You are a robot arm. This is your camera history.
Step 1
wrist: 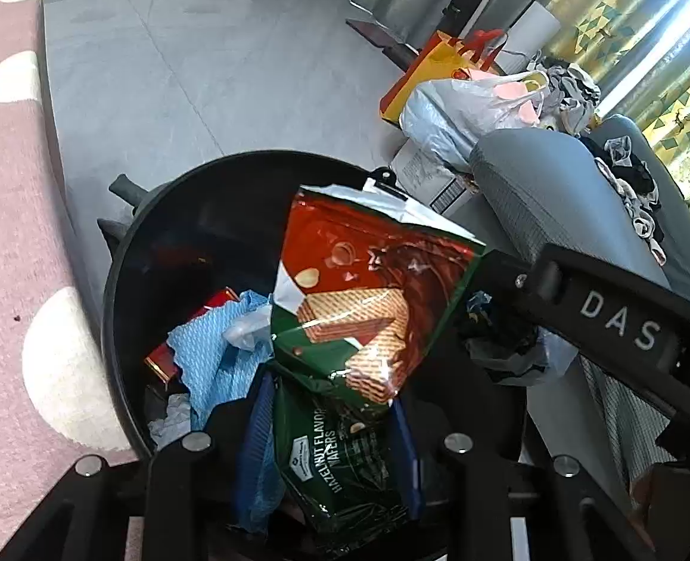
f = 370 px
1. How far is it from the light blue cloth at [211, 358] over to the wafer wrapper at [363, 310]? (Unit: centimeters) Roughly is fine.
~15 cm
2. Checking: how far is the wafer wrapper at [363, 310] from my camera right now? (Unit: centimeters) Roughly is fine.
The depth is 10 cm.
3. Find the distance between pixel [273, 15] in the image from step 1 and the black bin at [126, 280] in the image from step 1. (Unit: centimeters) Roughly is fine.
approx 161 cm
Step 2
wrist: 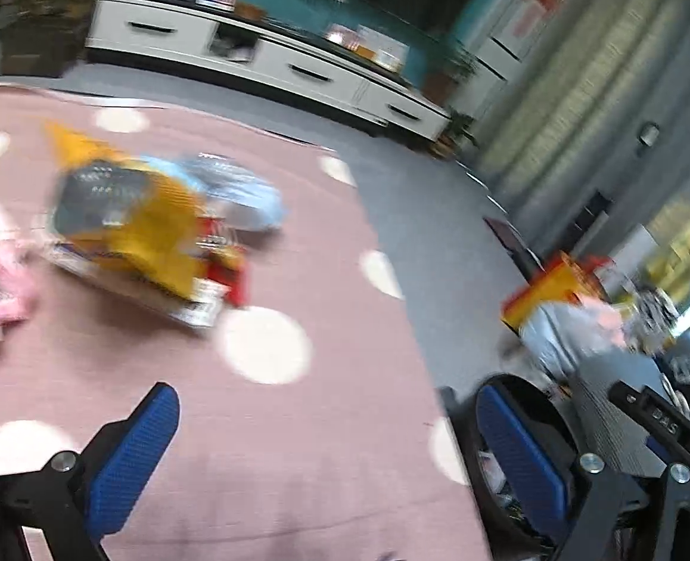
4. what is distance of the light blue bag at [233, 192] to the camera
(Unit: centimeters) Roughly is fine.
Its depth is about 30 cm.
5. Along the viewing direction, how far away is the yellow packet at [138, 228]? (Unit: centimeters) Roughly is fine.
About 14 cm.
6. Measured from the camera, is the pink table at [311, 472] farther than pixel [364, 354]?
No.
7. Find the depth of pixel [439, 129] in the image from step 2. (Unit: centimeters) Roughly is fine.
The camera is 212 cm from pixel [439, 129] in the image from step 2.
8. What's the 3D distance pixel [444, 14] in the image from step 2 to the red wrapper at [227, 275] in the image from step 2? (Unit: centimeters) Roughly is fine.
The distance is about 228 cm.
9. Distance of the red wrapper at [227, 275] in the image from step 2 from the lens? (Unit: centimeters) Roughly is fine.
Its depth is about 27 cm.
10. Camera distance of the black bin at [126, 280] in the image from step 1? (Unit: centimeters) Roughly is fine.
12 cm.
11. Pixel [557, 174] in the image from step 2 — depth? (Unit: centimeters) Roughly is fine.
Looks like 201 cm.
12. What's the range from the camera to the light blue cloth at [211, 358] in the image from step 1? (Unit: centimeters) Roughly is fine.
Looks like 22 cm.
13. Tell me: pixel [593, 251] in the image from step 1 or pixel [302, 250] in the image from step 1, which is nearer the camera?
Pixel [302, 250] in the image from step 1 is closer to the camera.
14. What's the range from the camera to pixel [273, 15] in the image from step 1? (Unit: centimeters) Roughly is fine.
125 cm, roughly.
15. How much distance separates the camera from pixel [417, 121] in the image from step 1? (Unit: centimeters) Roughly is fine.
82 cm from the camera.
